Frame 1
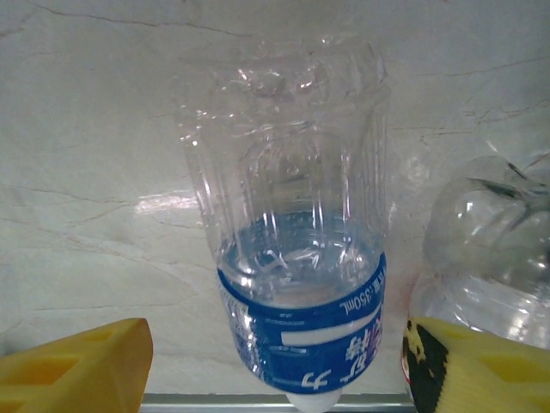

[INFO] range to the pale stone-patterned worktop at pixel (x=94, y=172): 15.9 cm
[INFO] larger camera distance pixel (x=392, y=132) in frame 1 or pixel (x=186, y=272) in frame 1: Pixel (x=186, y=272) in frame 1
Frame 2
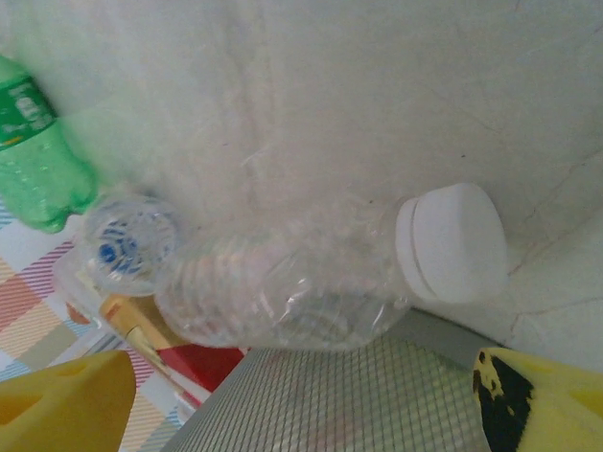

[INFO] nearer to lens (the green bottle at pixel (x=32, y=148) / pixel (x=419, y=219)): Pixel (x=419, y=219)
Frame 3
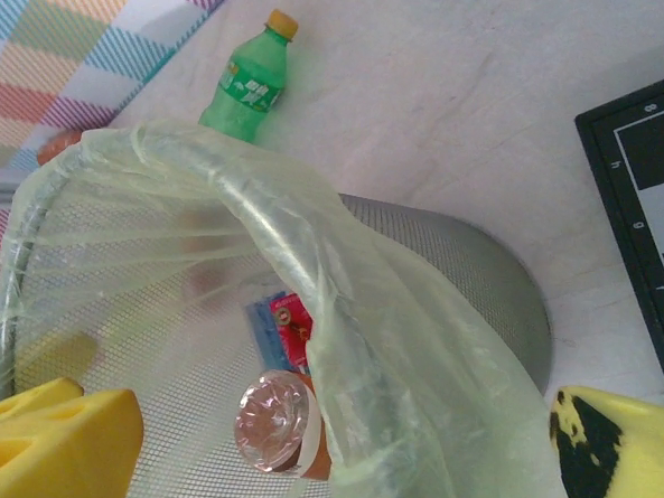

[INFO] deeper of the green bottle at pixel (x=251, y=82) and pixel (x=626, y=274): The green bottle at pixel (x=251, y=82)
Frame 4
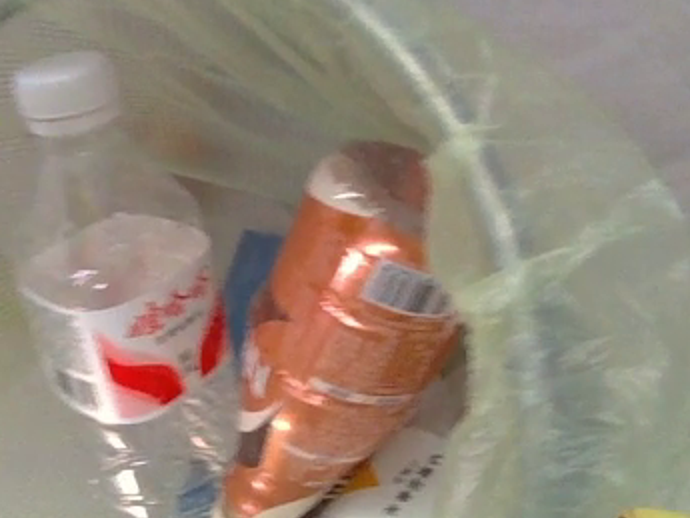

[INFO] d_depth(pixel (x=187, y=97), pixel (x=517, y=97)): 12.5 cm
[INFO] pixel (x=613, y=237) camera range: 13.8 cm
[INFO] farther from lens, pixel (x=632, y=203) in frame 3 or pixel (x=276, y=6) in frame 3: Pixel (x=276, y=6) in frame 3
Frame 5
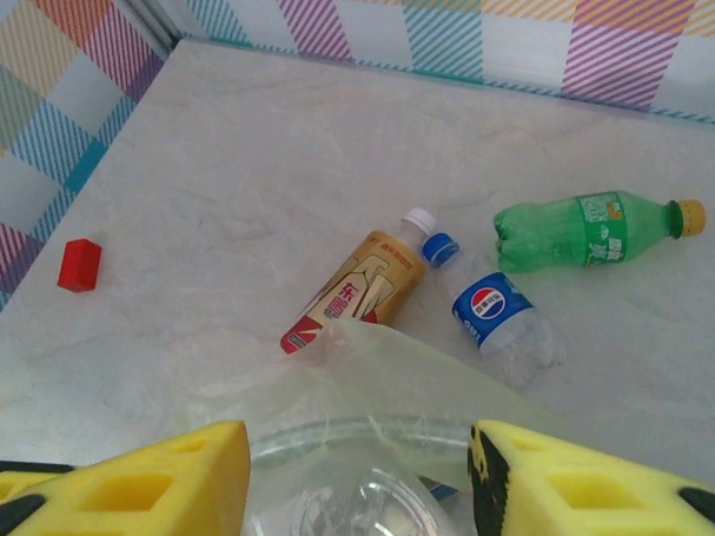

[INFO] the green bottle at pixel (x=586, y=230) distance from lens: 37.5 cm
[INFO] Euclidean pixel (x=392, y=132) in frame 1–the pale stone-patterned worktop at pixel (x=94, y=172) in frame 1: 13.4 cm
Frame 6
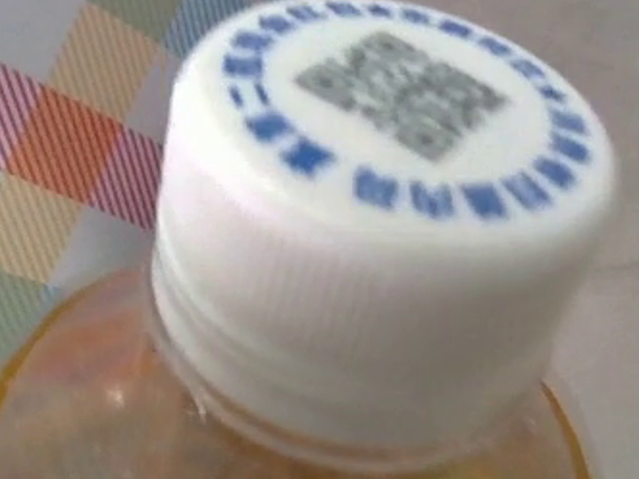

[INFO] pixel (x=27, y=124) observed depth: 68.8 cm
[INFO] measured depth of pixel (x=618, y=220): 46.3 cm
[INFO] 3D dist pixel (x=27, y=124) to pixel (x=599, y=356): 52.4 cm
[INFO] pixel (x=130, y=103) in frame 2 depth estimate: 19.2 cm
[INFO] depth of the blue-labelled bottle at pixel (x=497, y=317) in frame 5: 36.8 cm
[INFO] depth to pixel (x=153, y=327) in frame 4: 25.9 cm
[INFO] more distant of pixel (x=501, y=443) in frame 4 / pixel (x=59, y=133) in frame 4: Pixel (x=59, y=133) in frame 4
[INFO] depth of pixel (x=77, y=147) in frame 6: 72.5 cm
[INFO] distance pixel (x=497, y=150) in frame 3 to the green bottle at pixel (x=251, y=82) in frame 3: 25.2 cm
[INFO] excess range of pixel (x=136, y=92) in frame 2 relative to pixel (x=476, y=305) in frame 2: 4.5 cm
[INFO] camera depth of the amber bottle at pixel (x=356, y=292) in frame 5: 40.2 cm
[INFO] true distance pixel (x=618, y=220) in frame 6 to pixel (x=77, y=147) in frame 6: 49.7 cm
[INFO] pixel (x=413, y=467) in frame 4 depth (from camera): 27.6 cm
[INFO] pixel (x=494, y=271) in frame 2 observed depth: 10.2 cm
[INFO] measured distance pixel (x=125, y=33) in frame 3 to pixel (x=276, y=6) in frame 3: 23.1 cm
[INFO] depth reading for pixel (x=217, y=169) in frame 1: 15.0 cm
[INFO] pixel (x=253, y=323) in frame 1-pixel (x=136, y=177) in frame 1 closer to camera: Pixel (x=253, y=323) in frame 1
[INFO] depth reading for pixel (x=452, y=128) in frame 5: 51.4 cm
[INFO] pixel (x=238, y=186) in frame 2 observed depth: 18.2 cm
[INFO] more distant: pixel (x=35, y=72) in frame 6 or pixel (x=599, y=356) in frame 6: Pixel (x=35, y=72) in frame 6
